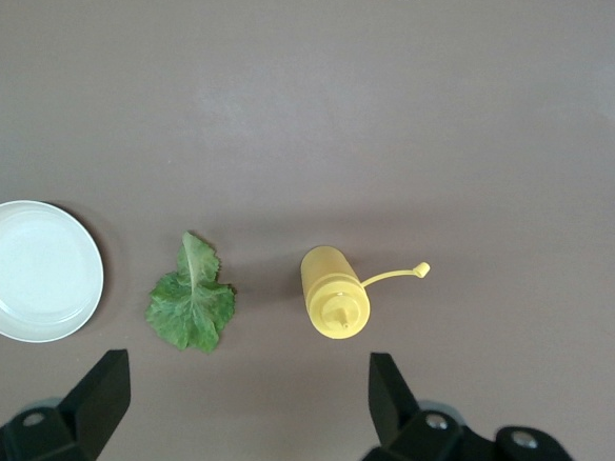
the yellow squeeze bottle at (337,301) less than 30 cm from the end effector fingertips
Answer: yes
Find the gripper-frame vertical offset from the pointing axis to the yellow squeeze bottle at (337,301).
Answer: down 5.2 cm
